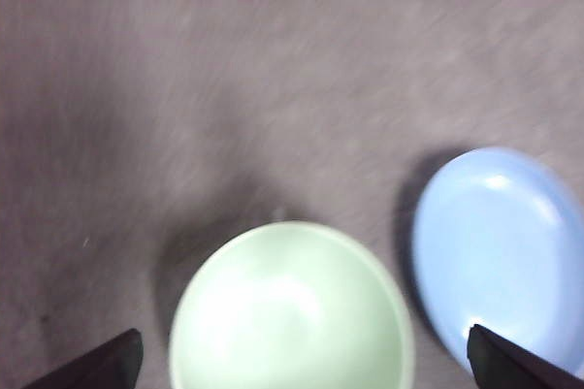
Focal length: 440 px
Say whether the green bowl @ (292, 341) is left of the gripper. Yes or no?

Yes

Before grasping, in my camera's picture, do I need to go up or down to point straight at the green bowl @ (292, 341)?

down

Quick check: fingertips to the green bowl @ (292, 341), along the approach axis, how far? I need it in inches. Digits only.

5.7

